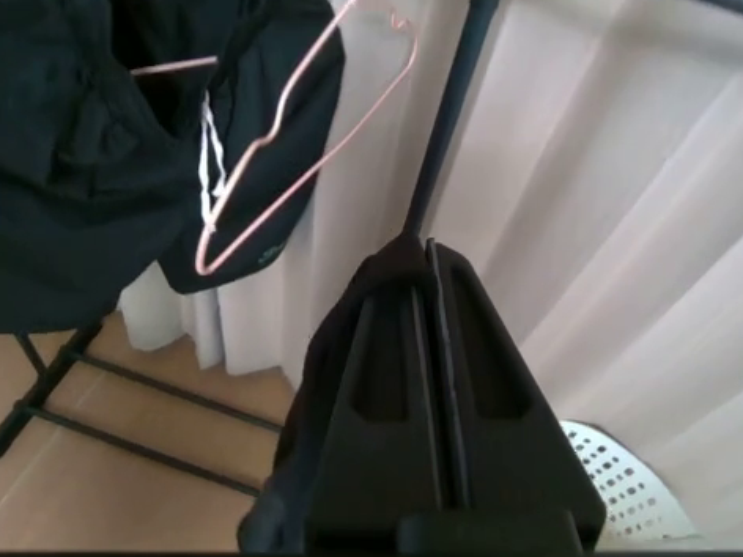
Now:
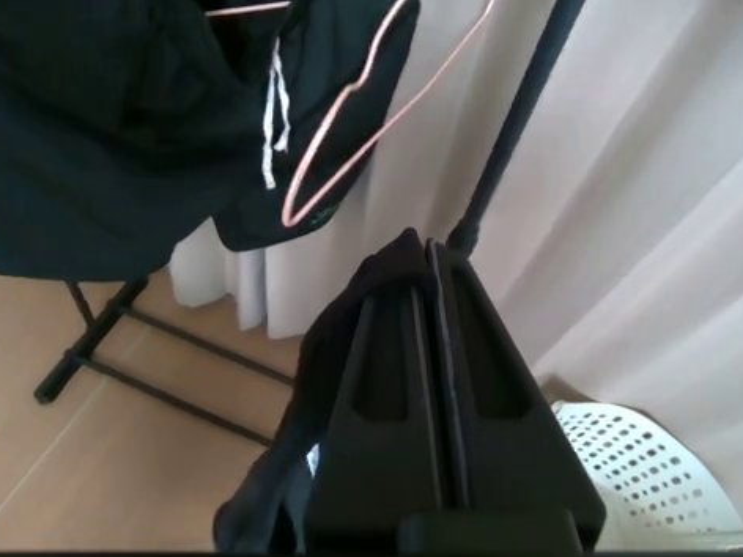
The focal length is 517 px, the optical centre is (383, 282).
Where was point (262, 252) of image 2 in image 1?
[214, 292]
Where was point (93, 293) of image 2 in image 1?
[43, 344]
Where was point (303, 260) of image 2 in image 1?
[256, 297]
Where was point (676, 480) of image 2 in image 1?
[631, 491]
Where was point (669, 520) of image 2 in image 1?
[628, 530]
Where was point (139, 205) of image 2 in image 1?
[78, 255]
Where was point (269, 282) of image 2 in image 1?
[225, 320]
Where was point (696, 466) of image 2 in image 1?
[649, 476]
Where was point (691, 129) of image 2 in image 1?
[603, 160]
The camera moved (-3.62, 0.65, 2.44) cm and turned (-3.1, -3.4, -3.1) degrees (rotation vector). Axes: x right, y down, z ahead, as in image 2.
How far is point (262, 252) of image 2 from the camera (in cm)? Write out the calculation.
Match in image 1: (214, 292)
Lens distortion: small
With the camera's turn undone = (214, 292) rotated by (3.1, 3.4, 3.1) degrees = (248, 256)
Shift in x = 248 - 262 = -14 px
Pixels from centre = 248 - 383 = -135 px
Depth = (focal length * move right - pixels from centre * move ahead) / shift = (517 * (-3.62) - (-135) * 2.44) / (-14) = (-1871.54 - (-329.4)) / (-14) = -1542.14 / (-14) = 110.2 cm
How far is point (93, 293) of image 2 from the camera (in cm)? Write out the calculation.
Match in image 1: (43, 344)
Lens distortion: small
With the camera's turn undone = (43, 344) rotated by (3.1, 3.4, 3.1) degrees = (85, 297)
Shift in x = 85 - 93 = -8 px, too small to triangulate
Estimated depth ≈ 139.3 cm
